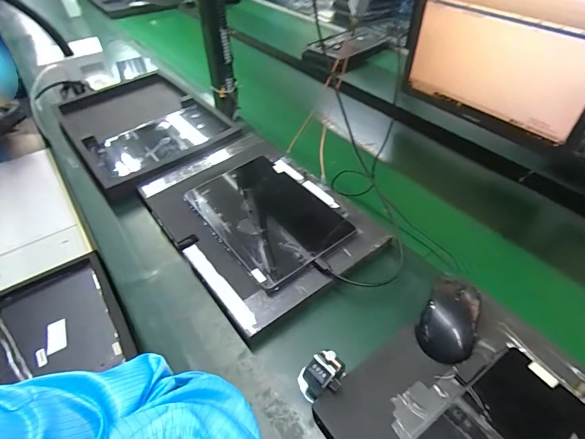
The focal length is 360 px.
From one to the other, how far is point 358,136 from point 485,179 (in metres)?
0.29

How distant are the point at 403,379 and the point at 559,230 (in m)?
0.49

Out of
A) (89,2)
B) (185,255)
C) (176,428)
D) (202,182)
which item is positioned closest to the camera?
(176,428)

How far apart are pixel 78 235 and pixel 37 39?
1.35m

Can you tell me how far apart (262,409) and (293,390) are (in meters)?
0.04

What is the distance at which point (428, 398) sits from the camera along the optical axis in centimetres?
38.0

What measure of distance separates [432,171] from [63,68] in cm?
89.9

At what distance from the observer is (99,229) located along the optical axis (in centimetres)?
59.4

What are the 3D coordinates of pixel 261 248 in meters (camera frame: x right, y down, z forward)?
(-0.045, 0.041, 0.521)

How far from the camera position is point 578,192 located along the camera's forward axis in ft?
2.08

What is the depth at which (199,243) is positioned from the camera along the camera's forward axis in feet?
1.79

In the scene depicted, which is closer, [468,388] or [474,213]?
[468,388]

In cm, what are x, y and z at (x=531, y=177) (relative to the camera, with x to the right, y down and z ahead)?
(44.9, -8.0, 67.8)

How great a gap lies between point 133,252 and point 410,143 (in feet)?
2.03

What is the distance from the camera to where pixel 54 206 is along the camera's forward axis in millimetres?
823

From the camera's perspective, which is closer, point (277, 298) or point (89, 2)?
point (277, 298)

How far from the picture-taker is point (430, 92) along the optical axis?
2.515 feet

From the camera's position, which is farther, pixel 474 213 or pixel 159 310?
pixel 474 213

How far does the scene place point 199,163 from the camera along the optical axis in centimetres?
69.7

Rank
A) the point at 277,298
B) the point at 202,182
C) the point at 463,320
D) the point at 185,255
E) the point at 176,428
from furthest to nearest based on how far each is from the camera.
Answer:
1. the point at 202,182
2. the point at 185,255
3. the point at 277,298
4. the point at 463,320
5. the point at 176,428

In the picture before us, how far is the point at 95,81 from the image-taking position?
904 mm

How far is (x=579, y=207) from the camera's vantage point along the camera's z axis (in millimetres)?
642

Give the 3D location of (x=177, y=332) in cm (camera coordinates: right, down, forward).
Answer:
(-14.8, 14.5, 46.4)
